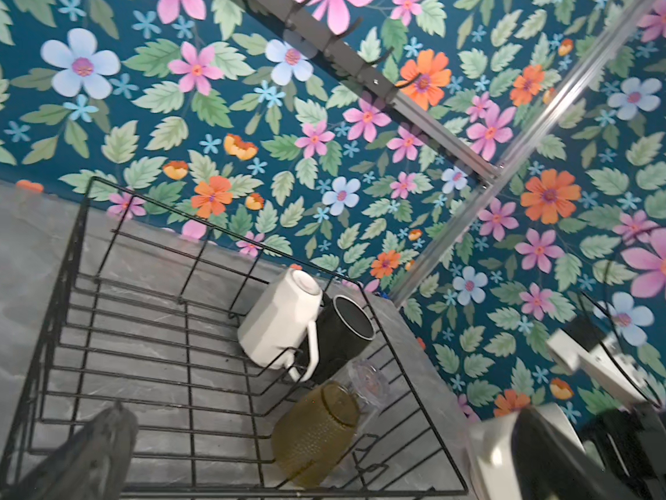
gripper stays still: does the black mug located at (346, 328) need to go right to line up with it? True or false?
False
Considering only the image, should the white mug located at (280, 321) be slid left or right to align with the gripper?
Right
